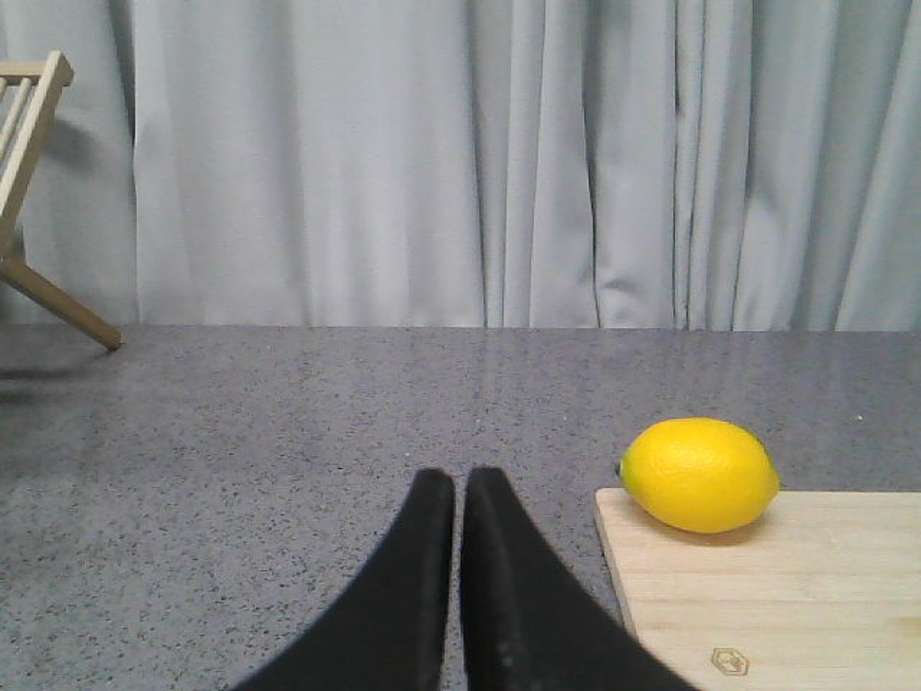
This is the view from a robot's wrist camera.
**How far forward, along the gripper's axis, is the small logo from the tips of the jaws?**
Around 16.0cm to go.

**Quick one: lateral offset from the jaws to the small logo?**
Around 12.8cm to the right.

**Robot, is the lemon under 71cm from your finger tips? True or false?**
True.

